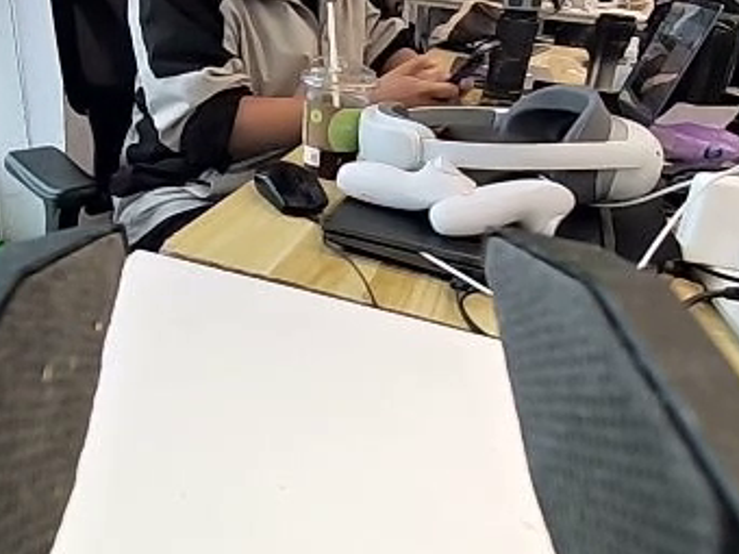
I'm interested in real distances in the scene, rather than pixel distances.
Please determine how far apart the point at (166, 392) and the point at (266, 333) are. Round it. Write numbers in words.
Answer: Nine centimetres
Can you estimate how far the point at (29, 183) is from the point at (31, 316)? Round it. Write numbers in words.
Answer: One hundred three centimetres
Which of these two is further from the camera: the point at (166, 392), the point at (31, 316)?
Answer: The point at (166, 392)
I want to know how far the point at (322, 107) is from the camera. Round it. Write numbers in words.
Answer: Seventy-six centimetres
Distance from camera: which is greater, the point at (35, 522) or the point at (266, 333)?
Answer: The point at (266, 333)
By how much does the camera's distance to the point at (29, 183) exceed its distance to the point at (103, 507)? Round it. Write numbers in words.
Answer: Sixty-six centimetres
